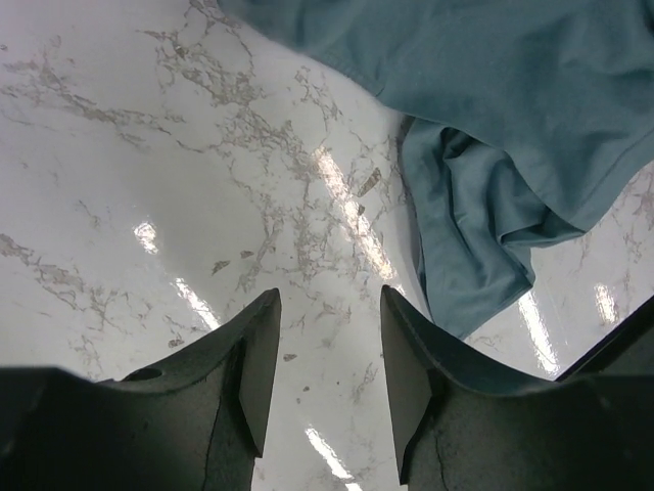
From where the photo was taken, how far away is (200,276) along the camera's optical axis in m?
0.28

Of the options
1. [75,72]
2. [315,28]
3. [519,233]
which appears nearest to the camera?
[75,72]

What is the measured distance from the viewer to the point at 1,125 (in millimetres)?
221

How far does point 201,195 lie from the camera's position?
0.871ft

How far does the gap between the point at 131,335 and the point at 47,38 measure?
183mm

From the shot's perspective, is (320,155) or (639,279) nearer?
(320,155)

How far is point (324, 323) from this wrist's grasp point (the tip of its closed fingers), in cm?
17.3

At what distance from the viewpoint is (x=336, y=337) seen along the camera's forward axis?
0.32 meters

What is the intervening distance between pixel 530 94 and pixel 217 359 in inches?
11.64

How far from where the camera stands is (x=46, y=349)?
0.25 meters

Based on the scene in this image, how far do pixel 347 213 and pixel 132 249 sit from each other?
5.94 inches

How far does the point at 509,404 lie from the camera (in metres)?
0.04

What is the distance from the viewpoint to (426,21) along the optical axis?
0.843ft

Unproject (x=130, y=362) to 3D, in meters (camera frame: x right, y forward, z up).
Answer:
(-0.139, 0.272, -0.079)

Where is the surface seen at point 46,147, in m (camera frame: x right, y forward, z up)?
(-0.167, 0.230, 0.058)

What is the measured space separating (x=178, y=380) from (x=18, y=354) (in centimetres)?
25.0

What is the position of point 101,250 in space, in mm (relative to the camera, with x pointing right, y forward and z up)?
(-146, 252, -2)

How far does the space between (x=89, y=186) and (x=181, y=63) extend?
3.70 inches

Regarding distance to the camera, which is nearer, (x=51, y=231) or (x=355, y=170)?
(x=51, y=231)

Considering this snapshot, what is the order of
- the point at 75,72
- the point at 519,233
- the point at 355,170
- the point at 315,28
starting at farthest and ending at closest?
the point at 519,233 → the point at 355,170 → the point at 315,28 → the point at 75,72

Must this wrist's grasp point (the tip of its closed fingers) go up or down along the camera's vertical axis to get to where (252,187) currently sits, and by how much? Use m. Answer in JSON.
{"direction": "up", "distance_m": 0.059}

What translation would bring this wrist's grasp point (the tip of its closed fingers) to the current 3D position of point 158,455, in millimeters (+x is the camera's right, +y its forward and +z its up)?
(-23, -94, -11)

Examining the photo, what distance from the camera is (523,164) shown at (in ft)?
0.95

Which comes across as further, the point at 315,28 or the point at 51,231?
the point at 315,28

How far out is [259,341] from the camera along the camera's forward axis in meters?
0.11

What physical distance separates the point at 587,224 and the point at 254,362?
11.96 inches

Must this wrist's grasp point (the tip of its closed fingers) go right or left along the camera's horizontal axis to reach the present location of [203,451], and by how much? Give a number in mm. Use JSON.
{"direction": "left", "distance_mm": 19}
